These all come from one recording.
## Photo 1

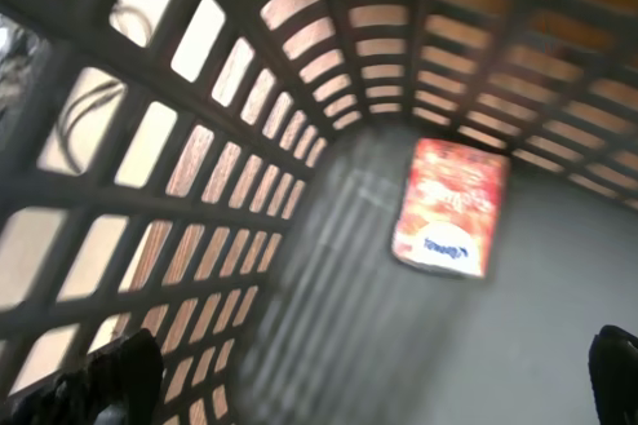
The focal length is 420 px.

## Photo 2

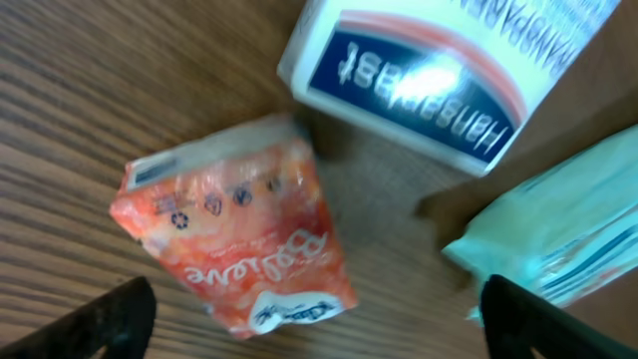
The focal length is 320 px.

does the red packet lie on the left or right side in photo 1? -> right
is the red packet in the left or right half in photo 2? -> left
